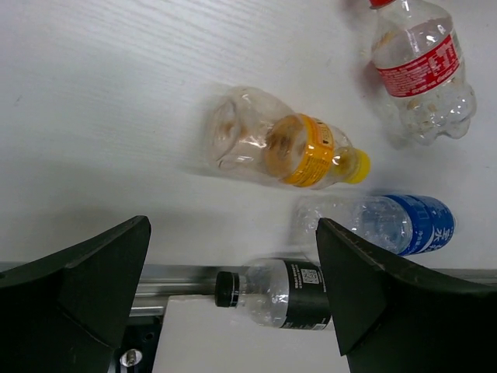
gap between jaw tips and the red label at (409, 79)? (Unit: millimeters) It's 204 mm.
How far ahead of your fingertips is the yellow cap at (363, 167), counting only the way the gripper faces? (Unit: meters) Around 0.10 m to go.
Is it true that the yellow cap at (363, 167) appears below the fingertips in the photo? No.
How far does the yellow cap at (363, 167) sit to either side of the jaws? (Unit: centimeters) Something like 11 cm right.
